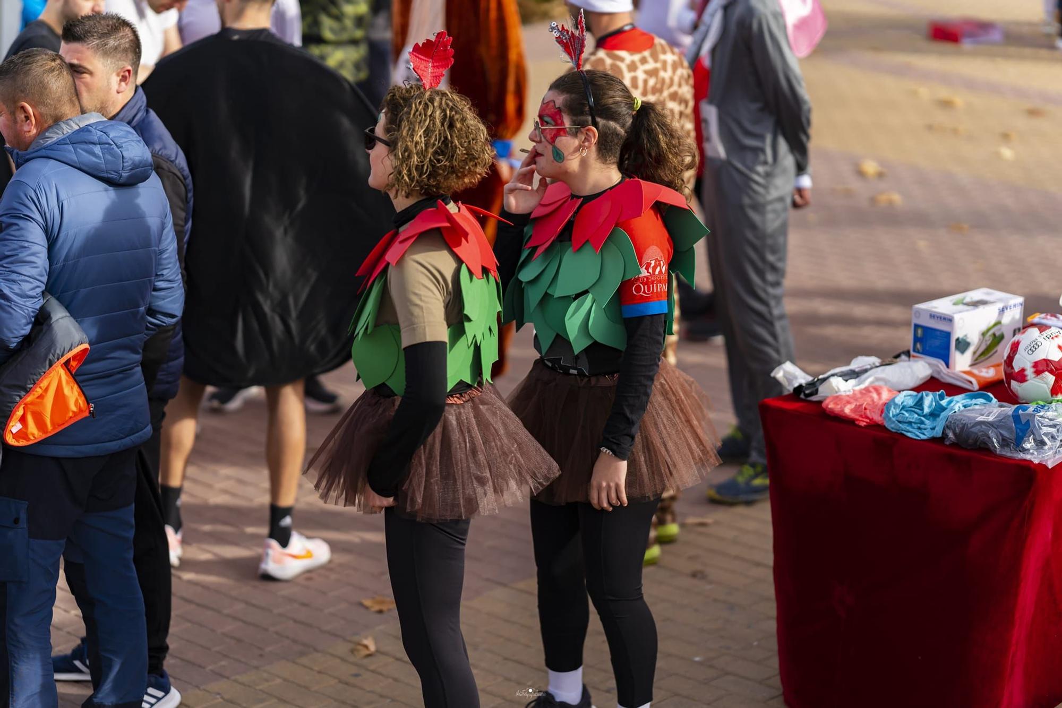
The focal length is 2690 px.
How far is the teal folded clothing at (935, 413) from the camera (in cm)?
729.7
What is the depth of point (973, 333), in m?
8.18
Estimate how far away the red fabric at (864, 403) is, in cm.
752.3
